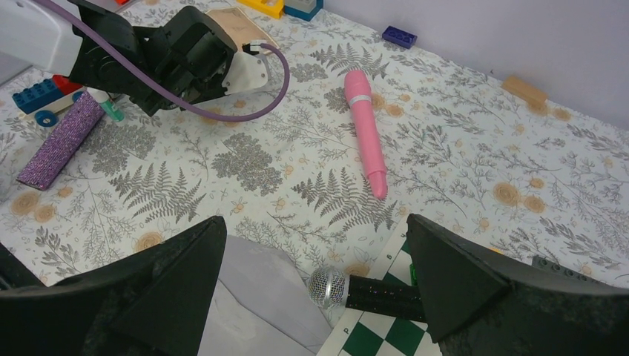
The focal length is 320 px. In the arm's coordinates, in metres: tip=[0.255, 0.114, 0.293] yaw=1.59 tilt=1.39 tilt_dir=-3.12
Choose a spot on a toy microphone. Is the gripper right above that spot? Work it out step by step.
Toy microphone: at (357, 83)
Where the gripper would land: (322, 306)
Offset right in the picture ≈ 0.061 m
Offset up in the picture ≈ 0.352 m
Picture right, in the arm's axes = (cos(yaw), sin(yaw)) = (cos(1.59), sin(1.59)) = (-0.019, 1.000)
Picture up, in the arm's axes = (-sin(yaw), cos(yaw)) = (-1.000, -0.019)
Move = offset right × picture right + offset up × picture up = 0.061 × (-0.019, 1.000) + 0.352 × (-1.000, -0.019) = (-0.353, 0.054) m
Target = tip + move = (0.255, 0.114) + (-0.353, 0.054) = (-0.098, 0.168) m
Length of the move = √((-0.353)² + 0.054²) = 0.357 m
Lined up (within 0.02 m)? 0.357 ≥ 0.02, so no
